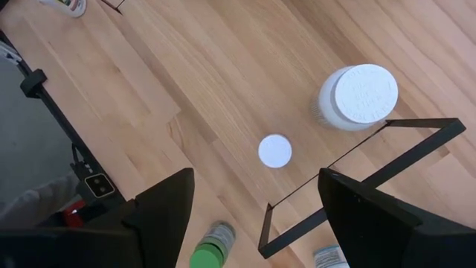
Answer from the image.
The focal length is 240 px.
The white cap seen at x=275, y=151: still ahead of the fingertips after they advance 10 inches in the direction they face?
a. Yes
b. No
b.
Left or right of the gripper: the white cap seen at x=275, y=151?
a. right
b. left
a.
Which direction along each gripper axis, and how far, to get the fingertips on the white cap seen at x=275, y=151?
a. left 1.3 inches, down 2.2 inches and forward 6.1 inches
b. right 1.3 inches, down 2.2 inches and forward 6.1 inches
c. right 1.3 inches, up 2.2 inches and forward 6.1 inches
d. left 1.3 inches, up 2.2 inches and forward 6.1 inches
b.
